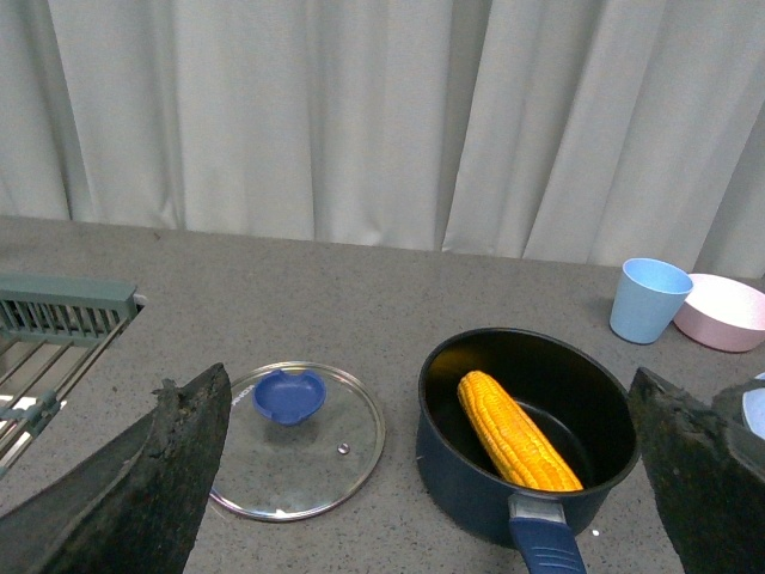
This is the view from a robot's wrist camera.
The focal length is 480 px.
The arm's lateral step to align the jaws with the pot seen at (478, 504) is 2.3 inches to the right.
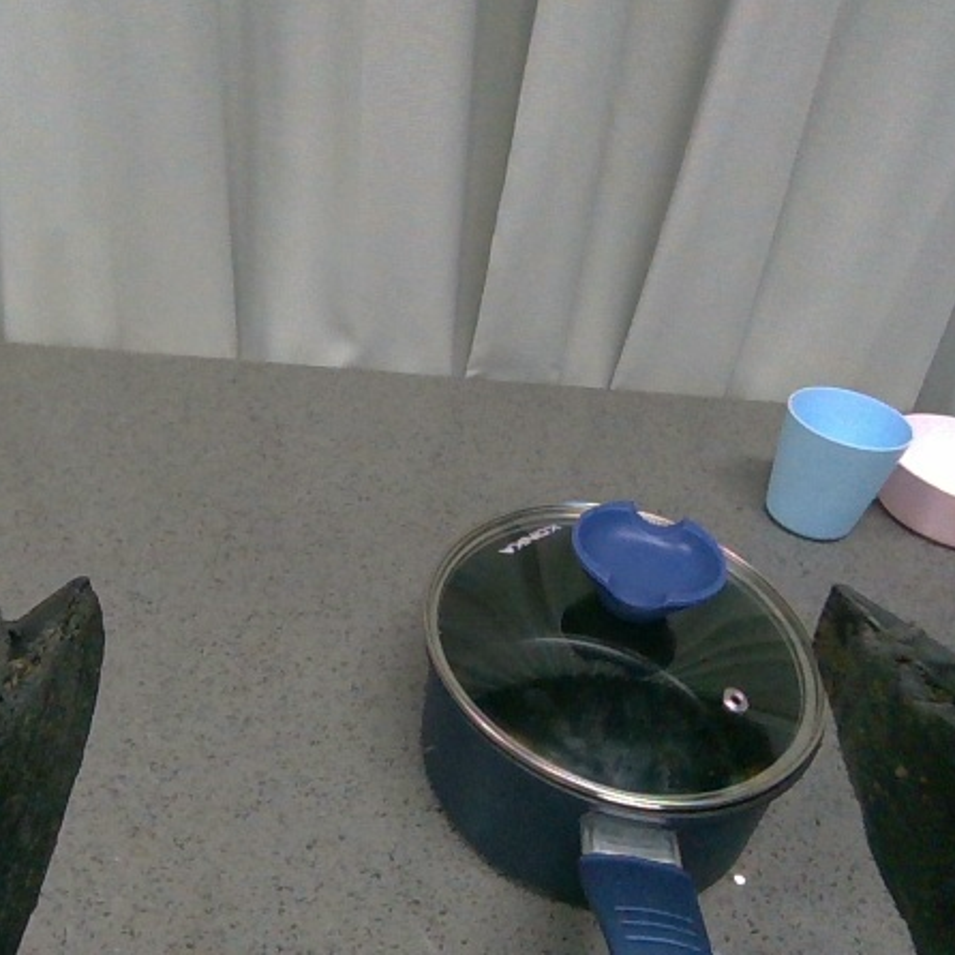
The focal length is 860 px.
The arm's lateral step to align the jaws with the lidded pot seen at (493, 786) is 1.4 inches to the right.
